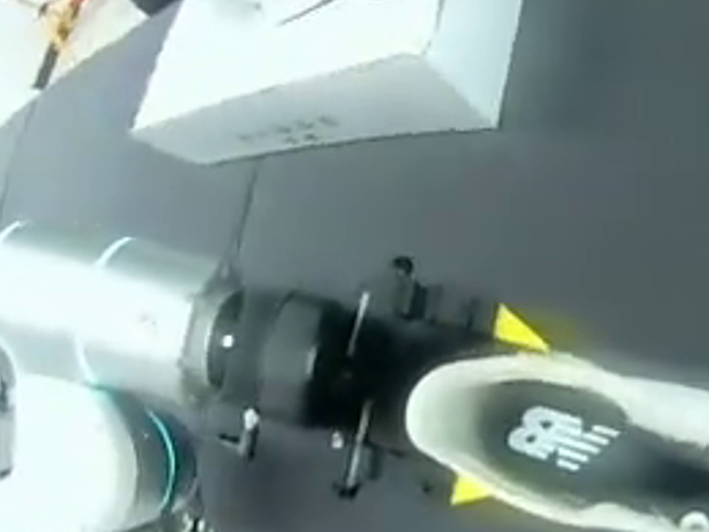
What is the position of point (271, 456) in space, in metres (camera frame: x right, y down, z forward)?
(-0.078, 0.161, 0.485)

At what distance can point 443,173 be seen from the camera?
0.431 meters

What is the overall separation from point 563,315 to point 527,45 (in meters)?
0.217

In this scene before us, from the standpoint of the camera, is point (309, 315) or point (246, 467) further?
point (246, 467)

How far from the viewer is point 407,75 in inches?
14.48

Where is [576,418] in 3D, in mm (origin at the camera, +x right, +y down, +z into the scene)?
(119, 81, 285)

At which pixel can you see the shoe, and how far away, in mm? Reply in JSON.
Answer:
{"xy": [598, 451], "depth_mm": 274}

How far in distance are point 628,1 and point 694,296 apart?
9.27 inches

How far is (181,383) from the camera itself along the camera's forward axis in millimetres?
325

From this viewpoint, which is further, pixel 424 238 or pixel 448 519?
pixel 424 238

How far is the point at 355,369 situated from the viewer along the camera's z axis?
1.075 ft

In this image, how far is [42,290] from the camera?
328mm

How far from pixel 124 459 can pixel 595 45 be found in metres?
0.430

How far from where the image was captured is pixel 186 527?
5.664ft

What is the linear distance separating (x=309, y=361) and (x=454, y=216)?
7.68 inches

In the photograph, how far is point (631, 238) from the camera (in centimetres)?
32.7

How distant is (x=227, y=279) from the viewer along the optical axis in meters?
0.350

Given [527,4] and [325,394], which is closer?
[325,394]
